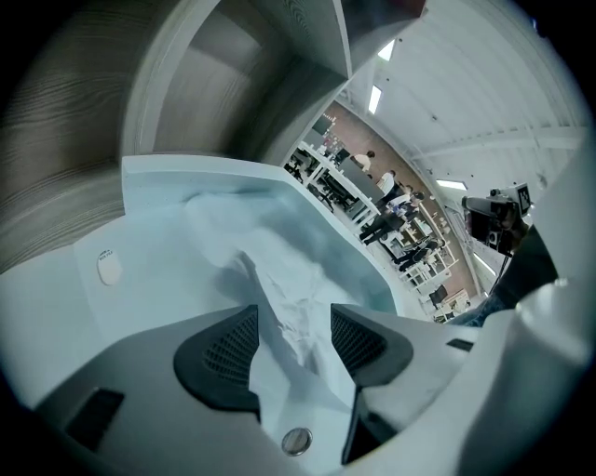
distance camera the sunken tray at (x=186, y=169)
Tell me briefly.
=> 9.2 centimetres, roughly.
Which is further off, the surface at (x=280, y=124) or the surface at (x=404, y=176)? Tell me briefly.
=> The surface at (x=404, y=176) lies farther out.
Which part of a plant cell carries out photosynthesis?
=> Photosynthesis takes place in the chloroplasts.
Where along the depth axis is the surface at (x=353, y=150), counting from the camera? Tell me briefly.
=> Depth: 406.9 centimetres.
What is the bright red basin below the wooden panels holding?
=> The basin isn't red; it's pale blue-white.
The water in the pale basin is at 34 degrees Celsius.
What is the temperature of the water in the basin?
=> The water is at 34 degrees Celsius.
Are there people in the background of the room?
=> Yes, there are.
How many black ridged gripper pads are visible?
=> There are two black ridged gripper pads.
